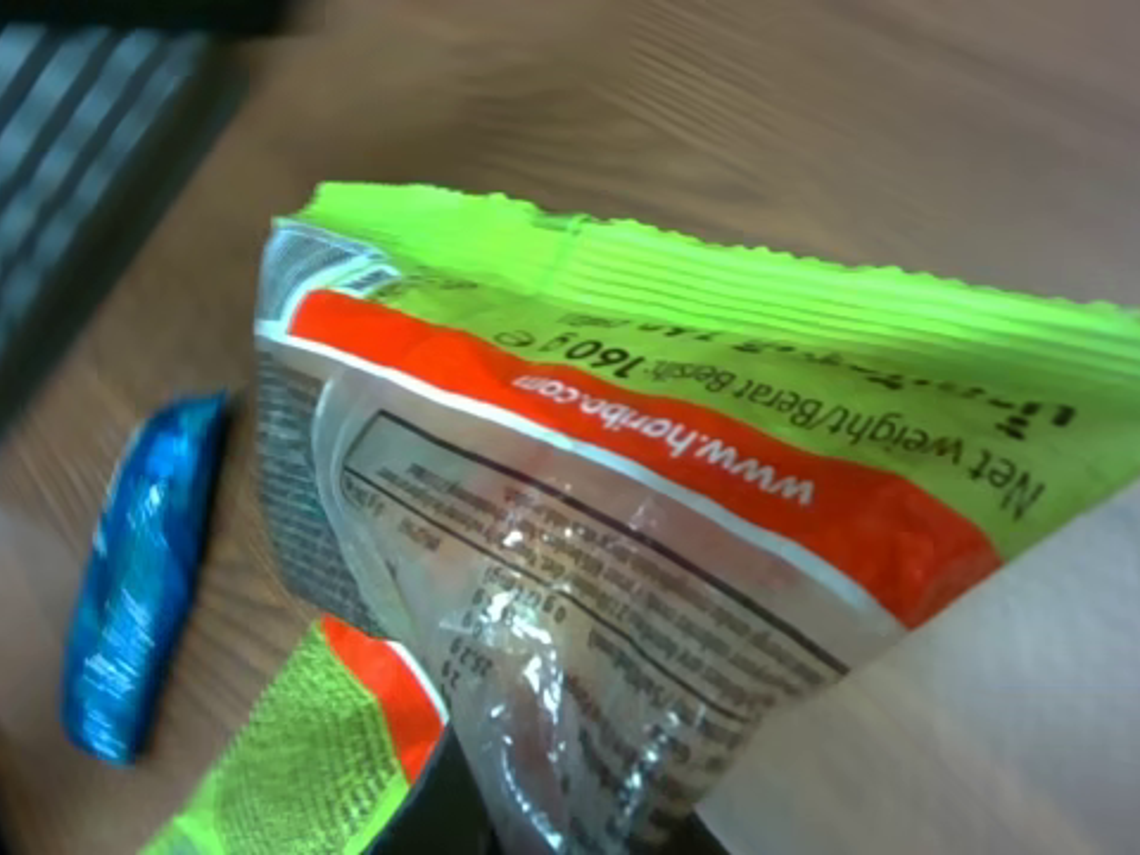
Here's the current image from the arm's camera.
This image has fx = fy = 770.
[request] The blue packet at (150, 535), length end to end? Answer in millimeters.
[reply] 179mm
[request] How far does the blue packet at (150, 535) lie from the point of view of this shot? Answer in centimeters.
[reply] 37.8cm
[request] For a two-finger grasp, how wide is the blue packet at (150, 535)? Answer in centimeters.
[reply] 5.0cm
